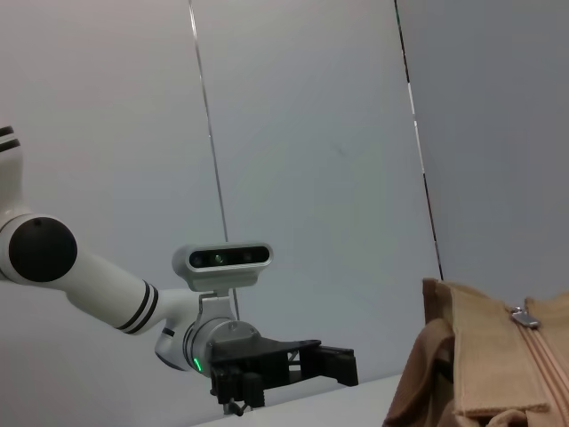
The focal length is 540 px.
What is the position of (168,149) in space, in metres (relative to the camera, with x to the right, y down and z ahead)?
(-0.206, -0.111, 0.912)

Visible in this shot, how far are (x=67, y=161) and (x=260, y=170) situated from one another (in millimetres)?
320

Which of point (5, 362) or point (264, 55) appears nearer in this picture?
point (5, 362)

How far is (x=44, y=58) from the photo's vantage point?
85.3cm

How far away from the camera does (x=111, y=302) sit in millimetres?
533

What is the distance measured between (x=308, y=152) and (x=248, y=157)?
0.392ft

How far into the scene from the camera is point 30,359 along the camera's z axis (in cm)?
81.7

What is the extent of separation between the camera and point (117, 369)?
85.8cm

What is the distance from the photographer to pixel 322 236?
1.013 m

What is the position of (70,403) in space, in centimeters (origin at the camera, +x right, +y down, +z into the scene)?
(-33.6, 28.8, 83.2)

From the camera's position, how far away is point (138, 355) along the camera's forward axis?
34.25 inches

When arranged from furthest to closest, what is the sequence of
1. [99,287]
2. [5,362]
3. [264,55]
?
[264,55], [5,362], [99,287]

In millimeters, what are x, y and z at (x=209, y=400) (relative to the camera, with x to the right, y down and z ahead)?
(-135, 310, 904)

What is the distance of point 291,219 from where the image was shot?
0.992m

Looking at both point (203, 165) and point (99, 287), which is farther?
point (203, 165)

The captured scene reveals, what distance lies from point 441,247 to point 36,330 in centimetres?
75.1

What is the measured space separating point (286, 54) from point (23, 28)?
0.443 metres

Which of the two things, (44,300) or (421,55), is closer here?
(44,300)

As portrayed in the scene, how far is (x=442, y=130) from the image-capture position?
101.8 centimetres

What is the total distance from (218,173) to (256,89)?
173 mm

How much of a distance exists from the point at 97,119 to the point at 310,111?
383 mm

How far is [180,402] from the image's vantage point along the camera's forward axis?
0.888 meters

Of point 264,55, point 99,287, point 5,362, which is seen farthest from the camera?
point 264,55
